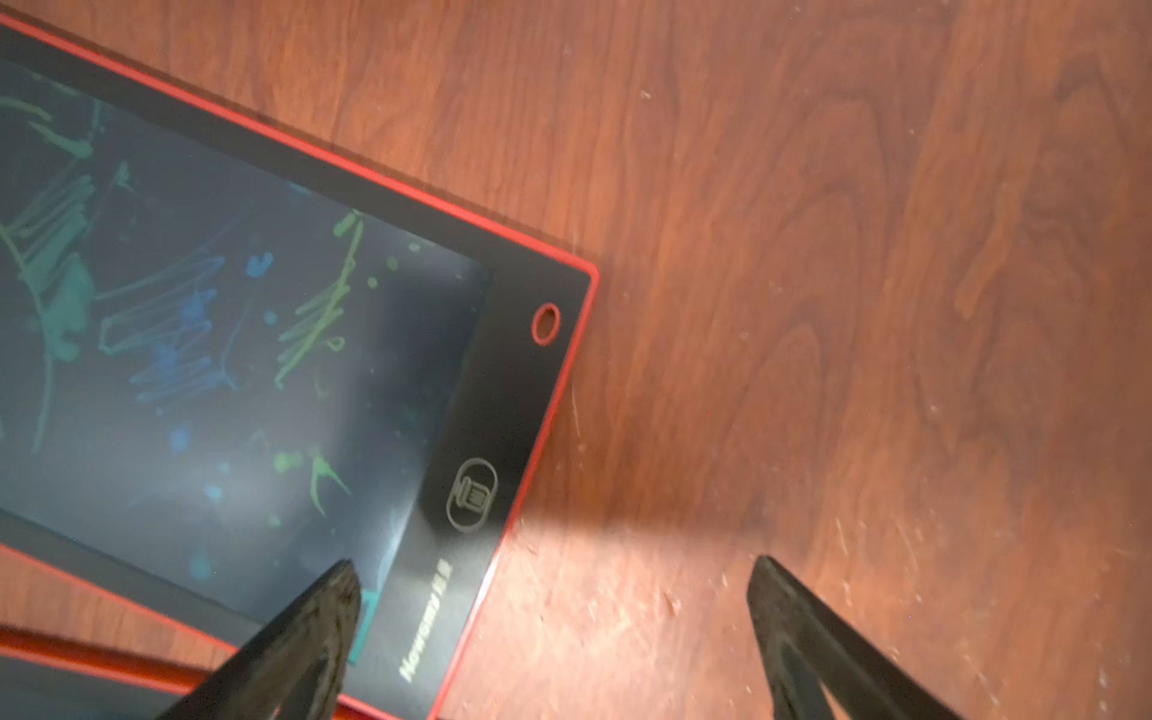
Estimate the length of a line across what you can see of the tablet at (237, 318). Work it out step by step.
Physical size: about 14.3 cm
Endpoints: (118, 597), (311, 146)
Apparent size = sqrt((311 - 118)^2 + (597 - 146)^2) = 491 px
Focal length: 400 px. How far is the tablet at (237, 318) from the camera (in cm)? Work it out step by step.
Distance = focal length * physical size / apparent size = 400 * 14.3 / 491 = 11.6 cm
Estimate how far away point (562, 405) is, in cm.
12.2
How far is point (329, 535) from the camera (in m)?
0.123
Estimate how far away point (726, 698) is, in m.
0.125
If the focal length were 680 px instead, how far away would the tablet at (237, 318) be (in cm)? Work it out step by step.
Distance = focal length * physical size / apparent size = 680 * 14.3 / 491 = 19.8 cm
